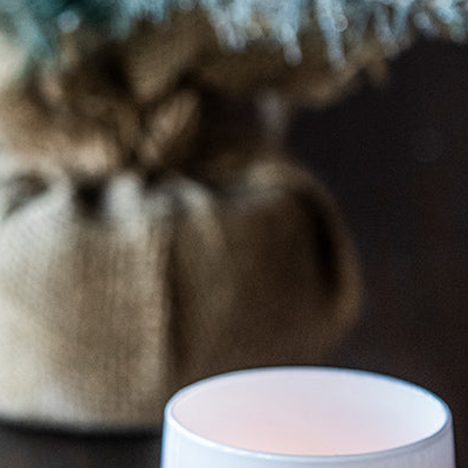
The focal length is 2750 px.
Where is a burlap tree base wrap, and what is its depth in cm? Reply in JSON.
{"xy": [107, 224], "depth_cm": 105.0}
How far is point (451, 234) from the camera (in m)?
1.332
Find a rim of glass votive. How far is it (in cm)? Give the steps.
Location: (310, 456)
Edge pixels: (165, 411), (451, 417)
Apparent size = √((451 − 165)² + (417 − 411)²) = 286 px
Real size ≈ 8.2 cm
Distance from the camera = focal length × real size / apparent size = 2750 × 8.2 / 286 = 78.8 cm
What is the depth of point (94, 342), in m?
1.049
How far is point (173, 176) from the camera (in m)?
1.068
